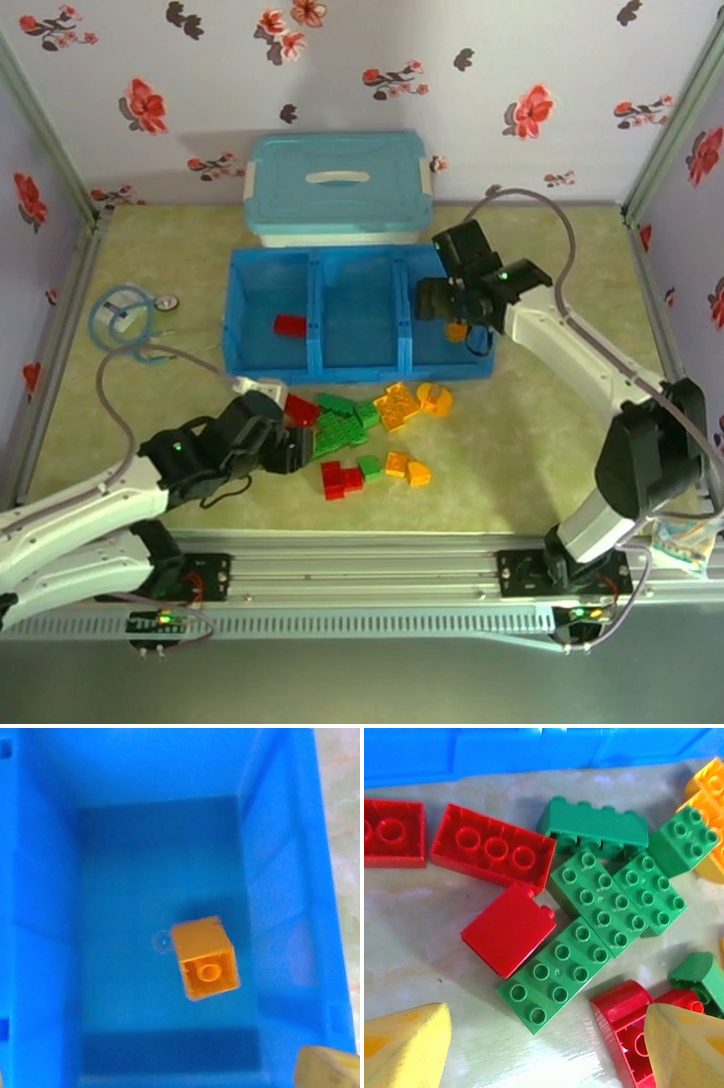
Operator: quick check: the orange brick at [207, 959] left or right of the tool tip
Robot: right
Operator: In the approach direction, what's the distance between the fingertips and the orange brick at [207, 959]? Round it.
Robot: approx. 12 cm
